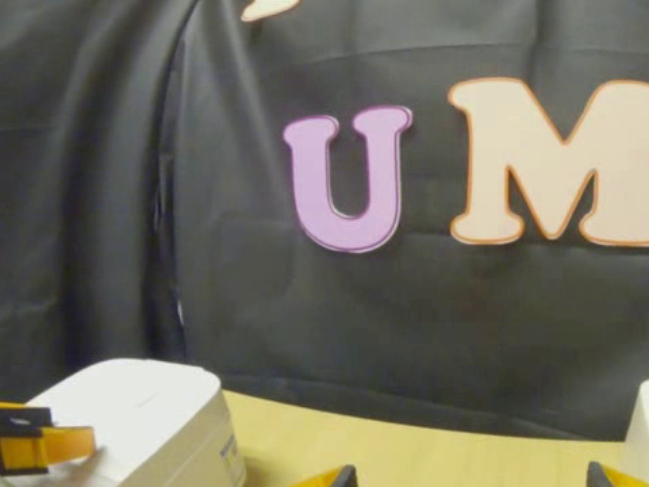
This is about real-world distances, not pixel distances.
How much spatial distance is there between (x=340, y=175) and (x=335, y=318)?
306 millimetres

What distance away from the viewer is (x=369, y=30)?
0.745 m

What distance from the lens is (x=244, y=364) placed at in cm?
92.0

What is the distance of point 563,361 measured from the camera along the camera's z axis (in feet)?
2.077

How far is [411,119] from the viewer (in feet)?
2.386

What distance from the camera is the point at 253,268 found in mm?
873

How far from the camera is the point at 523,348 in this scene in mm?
672

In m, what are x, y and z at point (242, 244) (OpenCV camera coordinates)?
(-0.168, -0.002, 0.877)

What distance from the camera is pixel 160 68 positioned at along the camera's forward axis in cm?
93.9

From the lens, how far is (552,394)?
25.34 inches

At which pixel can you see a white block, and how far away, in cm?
(152, 452), 32.9 cm

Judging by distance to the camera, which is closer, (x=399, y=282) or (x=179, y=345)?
(x=399, y=282)

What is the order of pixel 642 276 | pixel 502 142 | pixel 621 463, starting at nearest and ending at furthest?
pixel 621 463 → pixel 642 276 → pixel 502 142

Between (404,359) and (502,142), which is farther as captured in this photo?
(404,359)

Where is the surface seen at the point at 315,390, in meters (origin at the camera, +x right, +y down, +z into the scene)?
(-0.032, 0.342, 0.870)

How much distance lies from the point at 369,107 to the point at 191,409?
24.12 inches

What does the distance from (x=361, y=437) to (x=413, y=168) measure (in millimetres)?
520

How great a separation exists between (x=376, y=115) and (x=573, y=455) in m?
0.717
